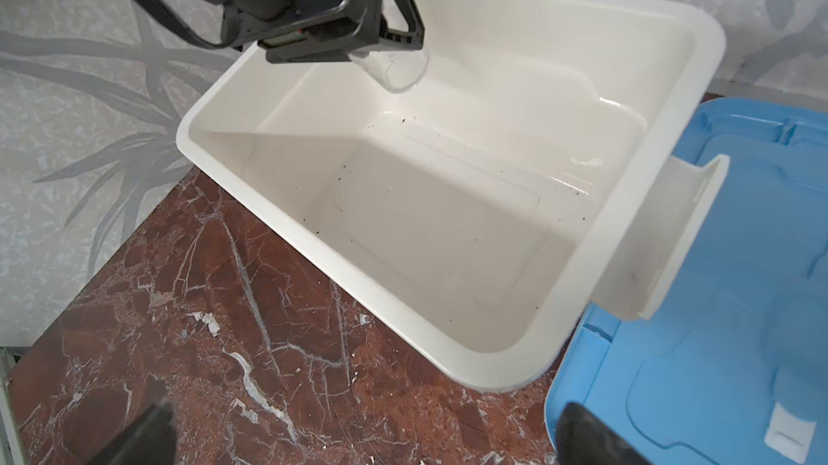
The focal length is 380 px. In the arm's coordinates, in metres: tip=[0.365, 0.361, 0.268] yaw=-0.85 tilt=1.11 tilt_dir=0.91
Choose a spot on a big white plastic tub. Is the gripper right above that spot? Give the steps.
Big white plastic tub: at (462, 193)
Going straight down, the gripper lands at: (471, 460)
Error right in the picture ≈ 0.030 m (measured parallel to the ground, though from here the point appears left of the landing spot)
Error up in the picture ≈ 0.222 m
Picture right, in the arm's axes = (cos(yaw), sin(yaw)) = (cos(-0.85), sin(-0.85)) = (0.660, -0.751)
Picture up, in the arm's axes = (-sin(yaw), cos(yaw)) = (0.751, 0.660)
Move = error right × picture right + error up × picture up = 0.030 × (0.660, -0.751) + 0.222 × (0.751, 0.660) = (0.187, 0.124) m
Goal = tip + move = (0.365, 0.361) + (0.187, 0.124) = (0.552, 0.485) m
Distance to move = √(0.187² + 0.124²) = 0.224 m
Lined up (within 0.02 m)? 0.224 ≥ 0.02, so no
